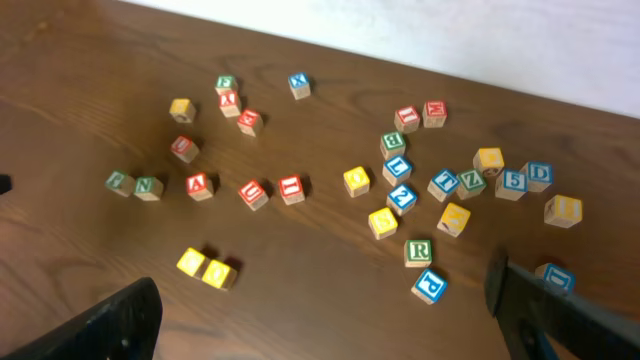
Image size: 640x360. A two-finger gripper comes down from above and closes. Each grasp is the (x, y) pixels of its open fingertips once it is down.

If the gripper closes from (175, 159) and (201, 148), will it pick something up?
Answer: Yes

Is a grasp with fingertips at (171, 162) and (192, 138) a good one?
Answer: Yes

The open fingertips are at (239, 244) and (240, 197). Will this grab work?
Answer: No

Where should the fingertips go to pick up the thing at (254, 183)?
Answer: [[242, 208], [269, 187]]

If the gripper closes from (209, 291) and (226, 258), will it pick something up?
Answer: Yes

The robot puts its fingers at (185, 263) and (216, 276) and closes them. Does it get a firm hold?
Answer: No

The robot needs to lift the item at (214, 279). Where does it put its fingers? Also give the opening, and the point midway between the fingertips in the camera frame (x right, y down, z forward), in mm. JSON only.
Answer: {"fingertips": [[196, 285], [250, 271]], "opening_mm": 78, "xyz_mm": [-130, 140, 452]}

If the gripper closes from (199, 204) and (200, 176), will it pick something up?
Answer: Yes

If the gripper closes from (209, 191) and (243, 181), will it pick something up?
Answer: No

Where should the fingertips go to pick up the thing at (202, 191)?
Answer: [[186, 196], [220, 188]]

